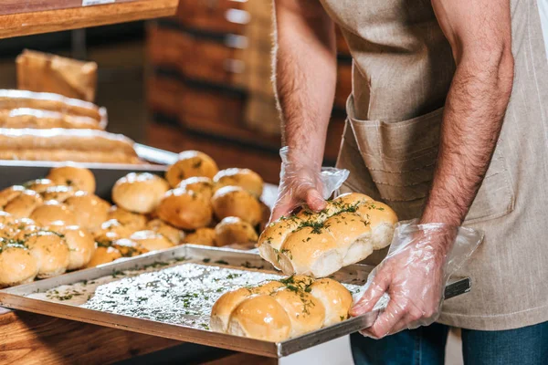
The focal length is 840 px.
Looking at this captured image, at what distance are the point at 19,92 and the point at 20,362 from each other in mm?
2209

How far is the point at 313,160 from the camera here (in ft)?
7.82

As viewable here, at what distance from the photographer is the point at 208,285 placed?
2.09 metres

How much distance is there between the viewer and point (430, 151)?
2213 mm

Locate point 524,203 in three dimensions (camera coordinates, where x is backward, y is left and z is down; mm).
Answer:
(-2135, -635, 52)

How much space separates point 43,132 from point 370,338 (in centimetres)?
174

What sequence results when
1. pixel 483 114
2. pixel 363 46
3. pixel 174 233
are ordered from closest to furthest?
pixel 483 114
pixel 363 46
pixel 174 233

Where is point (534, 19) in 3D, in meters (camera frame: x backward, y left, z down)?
(-2.17, -0.67, -0.42)

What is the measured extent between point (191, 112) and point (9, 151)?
152 inches

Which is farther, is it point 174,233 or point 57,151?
point 57,151

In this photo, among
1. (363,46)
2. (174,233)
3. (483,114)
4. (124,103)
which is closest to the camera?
(483,114)

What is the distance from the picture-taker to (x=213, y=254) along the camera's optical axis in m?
2.36

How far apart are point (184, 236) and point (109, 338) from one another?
695 millimetres

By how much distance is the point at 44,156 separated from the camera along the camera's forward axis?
3398mm

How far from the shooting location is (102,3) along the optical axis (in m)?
2.30

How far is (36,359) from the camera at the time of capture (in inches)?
85.0

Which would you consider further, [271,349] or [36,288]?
[36,288]

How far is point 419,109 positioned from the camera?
225 cm

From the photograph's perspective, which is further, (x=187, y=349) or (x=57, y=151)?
(x=57, y=151)

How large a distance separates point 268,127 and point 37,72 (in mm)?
2108

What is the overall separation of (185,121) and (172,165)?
395 cm

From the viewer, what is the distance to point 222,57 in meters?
6.73

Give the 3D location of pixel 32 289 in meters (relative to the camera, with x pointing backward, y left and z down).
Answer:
(-2.07, 0.59, 0.26)
